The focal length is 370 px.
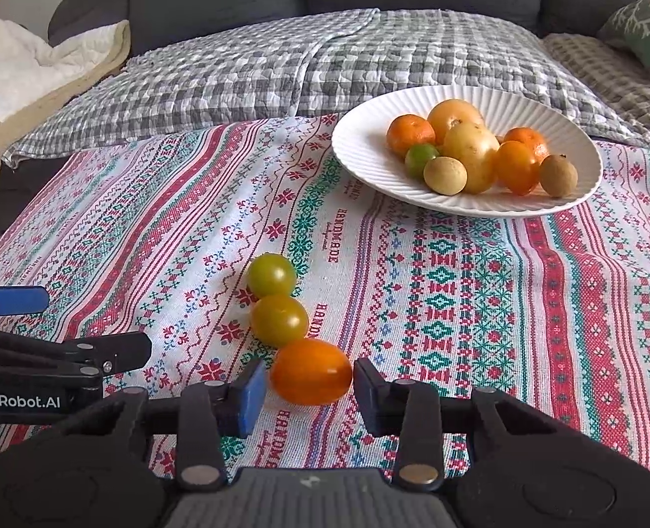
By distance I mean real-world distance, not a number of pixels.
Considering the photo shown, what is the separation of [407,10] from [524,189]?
0.65m

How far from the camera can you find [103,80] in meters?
0.83

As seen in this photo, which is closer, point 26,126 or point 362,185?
point 362,185

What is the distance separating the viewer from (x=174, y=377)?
0.611 ft

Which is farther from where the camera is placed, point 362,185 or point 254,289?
point 362,185

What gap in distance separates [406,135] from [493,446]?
0.787ft

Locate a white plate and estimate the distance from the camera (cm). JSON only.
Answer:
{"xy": [575, 137], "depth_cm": 23.7}

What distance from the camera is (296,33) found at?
0.55 m

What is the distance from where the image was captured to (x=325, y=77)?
0.37 m

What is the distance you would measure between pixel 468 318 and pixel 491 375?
36 millimetres

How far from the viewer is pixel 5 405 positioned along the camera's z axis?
7.4 cm

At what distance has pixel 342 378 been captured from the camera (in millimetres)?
154

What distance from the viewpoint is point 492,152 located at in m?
0.23

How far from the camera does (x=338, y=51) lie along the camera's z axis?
15.61 inches

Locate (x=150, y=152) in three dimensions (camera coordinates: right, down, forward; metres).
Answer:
(-0.212, -0.140, 0.404)

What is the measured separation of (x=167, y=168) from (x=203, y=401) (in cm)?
34.2

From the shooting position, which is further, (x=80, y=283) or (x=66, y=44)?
(x=66, y=44)

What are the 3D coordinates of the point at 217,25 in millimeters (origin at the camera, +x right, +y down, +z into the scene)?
(-272, -634, 798)

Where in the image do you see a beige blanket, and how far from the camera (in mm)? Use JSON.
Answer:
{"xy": [29, 73], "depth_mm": 796}
